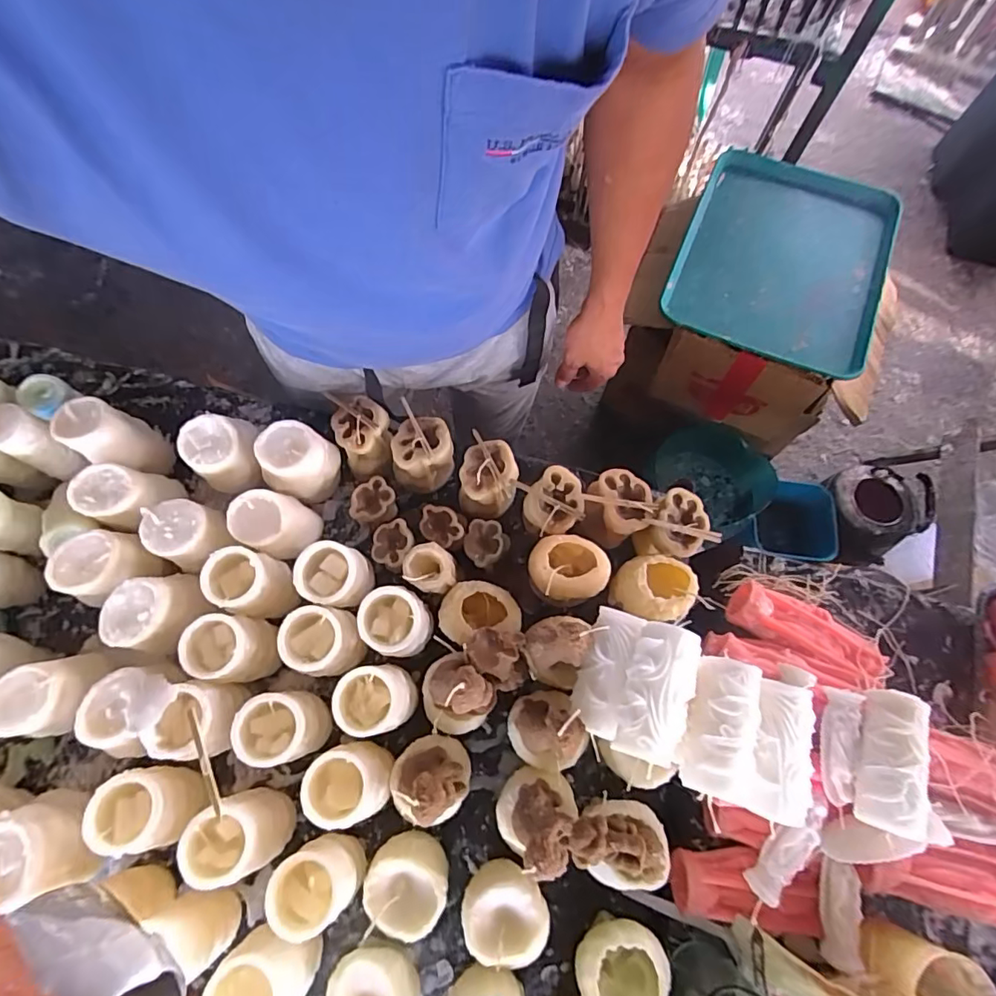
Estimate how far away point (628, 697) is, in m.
0.425
